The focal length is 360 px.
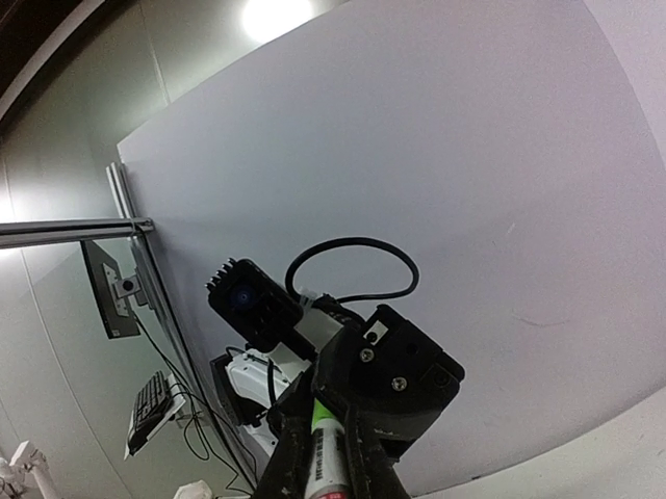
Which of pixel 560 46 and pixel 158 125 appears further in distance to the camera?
pixel 158 125

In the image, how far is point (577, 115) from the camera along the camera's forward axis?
51.2cm

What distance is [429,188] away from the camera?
588 mm

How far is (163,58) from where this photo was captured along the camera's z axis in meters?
1.102

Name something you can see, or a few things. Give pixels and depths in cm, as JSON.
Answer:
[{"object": "white-labelled marker", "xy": [329, 463], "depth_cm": 7.1}]

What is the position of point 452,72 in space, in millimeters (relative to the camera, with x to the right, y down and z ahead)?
(225, -320, 557)

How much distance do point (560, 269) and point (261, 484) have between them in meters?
0.653

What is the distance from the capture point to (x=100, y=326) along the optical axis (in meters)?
1.283

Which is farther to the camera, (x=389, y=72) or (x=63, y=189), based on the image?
(x=63, y=189)

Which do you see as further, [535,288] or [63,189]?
[63,189]

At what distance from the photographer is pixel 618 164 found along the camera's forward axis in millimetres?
503

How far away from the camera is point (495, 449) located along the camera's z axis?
23.44 inches

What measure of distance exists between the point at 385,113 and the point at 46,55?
1.771 metres

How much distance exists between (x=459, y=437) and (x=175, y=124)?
87.0 centimetres

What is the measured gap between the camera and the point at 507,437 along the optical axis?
1.933 feet

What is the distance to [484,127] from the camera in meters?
0.555

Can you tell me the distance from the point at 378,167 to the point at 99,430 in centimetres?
175.6

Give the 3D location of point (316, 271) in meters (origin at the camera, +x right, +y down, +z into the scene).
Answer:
(-0.015, 0.035, 0.646)
